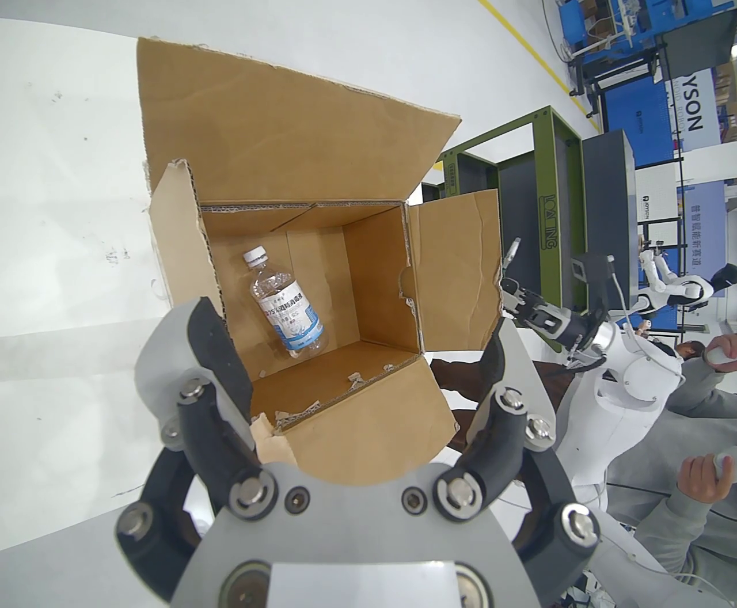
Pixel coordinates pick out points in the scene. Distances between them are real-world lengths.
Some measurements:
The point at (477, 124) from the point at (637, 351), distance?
2175 millimeters
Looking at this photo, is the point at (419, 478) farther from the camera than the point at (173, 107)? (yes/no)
No
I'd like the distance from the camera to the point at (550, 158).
780 millimeters
